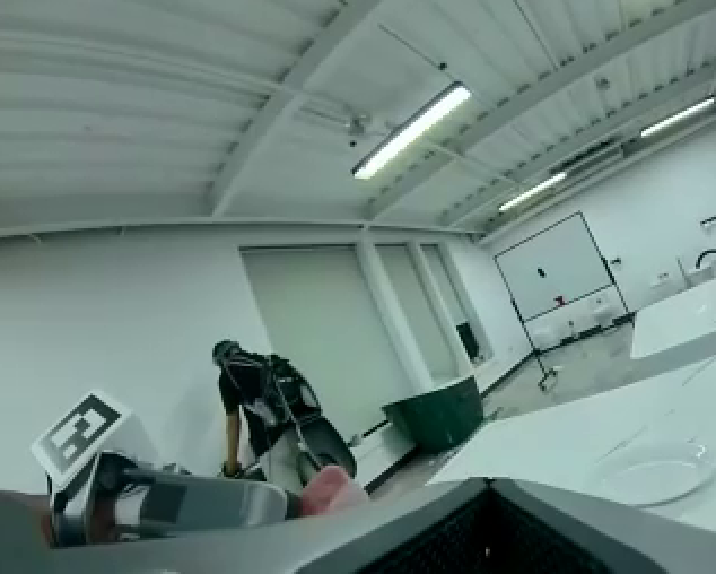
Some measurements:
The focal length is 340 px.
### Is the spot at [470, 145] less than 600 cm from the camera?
Yes.

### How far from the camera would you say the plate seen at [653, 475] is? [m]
0.272 m.

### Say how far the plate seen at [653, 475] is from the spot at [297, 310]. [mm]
3579 mm.

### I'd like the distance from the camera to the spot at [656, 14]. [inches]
71.7 in.

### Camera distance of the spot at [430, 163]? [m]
3.747 m.

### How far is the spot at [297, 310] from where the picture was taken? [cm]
371.6 cm.

